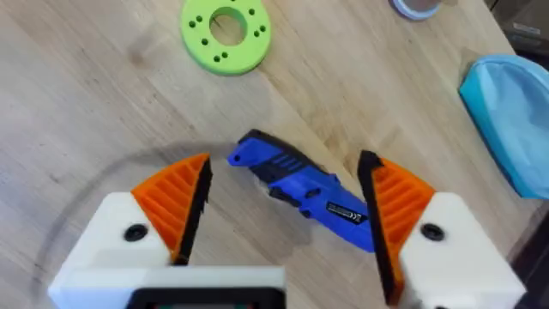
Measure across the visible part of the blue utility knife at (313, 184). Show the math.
Actual size ≈ 4.3 cm
Opposite edges: (297, 208), (323, 171)
Apparent size = √((323 - 297)² + (208 - 171)²) = 45 px
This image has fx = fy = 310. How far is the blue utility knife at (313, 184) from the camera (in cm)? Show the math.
Depth = focal length × actual size / apparent size = 310 × 4.3 / 45 = 29.6 cm
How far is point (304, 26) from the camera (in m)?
0.351
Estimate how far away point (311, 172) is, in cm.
28.6
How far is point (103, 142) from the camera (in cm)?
28.9
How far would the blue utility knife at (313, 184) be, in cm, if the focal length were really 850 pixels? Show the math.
Depth = focal length × actual size / apparent size = 850 × 4.3 / 45 = 81.2 cm
